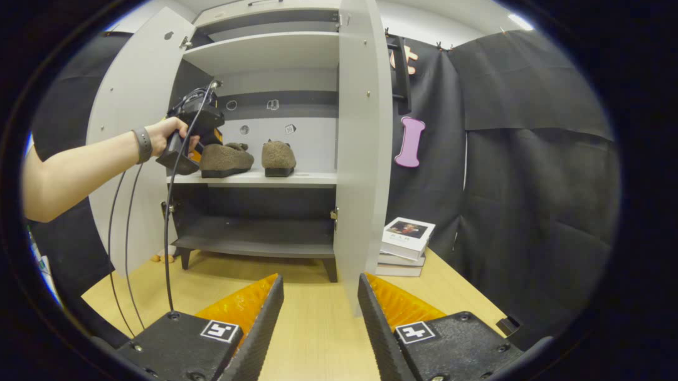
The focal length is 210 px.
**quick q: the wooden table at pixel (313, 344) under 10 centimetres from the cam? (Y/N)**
N

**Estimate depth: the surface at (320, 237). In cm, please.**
The camera is 56.1 centimetres from the surface at (320, 237).

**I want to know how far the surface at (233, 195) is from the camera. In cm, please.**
Estimated at 70.1 centimetres.

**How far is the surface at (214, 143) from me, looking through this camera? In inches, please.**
Roughly 15.1 inches from the viewpoint.

